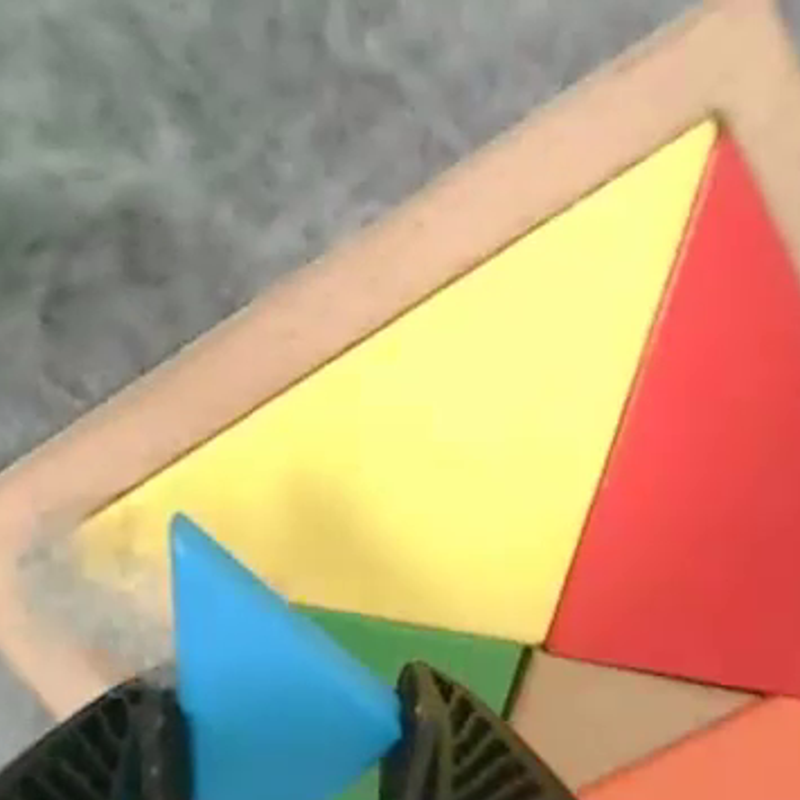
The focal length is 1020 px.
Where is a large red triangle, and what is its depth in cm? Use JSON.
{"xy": [747, 557], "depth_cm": 14.0}
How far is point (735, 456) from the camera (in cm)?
13.4
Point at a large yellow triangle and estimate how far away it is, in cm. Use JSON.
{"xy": [411, 485], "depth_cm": 13.5}
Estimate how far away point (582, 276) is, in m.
0.125
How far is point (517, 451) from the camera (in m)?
0.133
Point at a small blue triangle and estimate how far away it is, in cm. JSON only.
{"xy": [291, 720], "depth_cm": 11.4}
